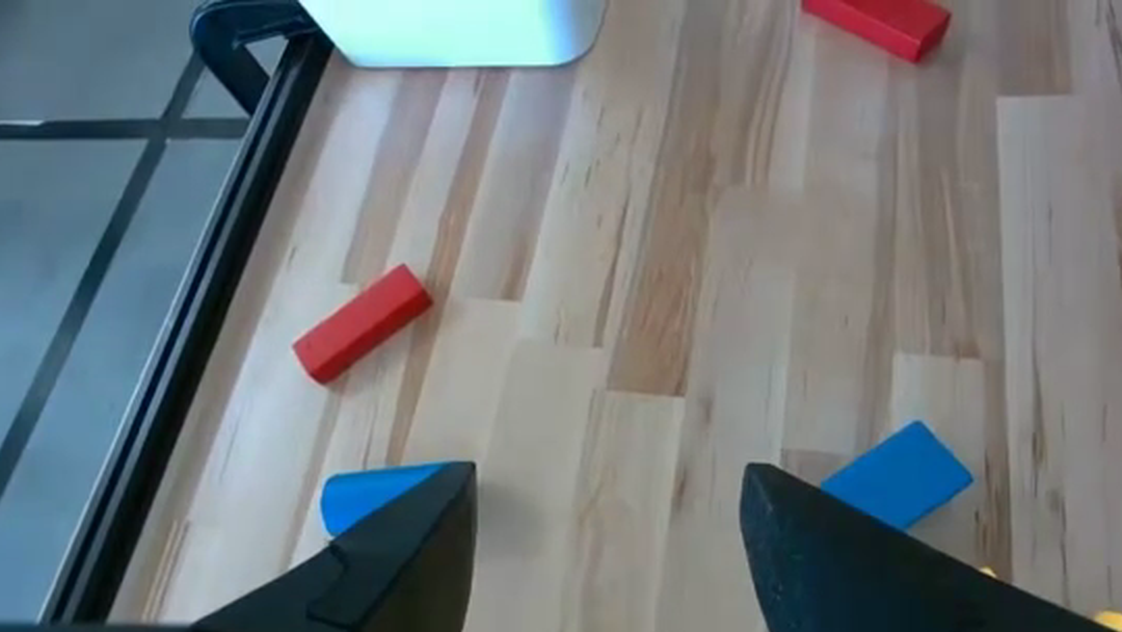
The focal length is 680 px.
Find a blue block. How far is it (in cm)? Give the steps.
Pixel: (902, 479)
Edge pixels: (875, 449), (920, 516)
Apparent size = √((920 - 875)² + (516 - 449)²) = 81 px
Real size ≈ 2.8 cm
Distance from the camera = focal length · real size / apparent size = 680 · 2.8 / 81 = 23.5 cm
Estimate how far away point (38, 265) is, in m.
1.775
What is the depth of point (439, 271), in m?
0.369
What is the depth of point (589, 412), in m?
0.317
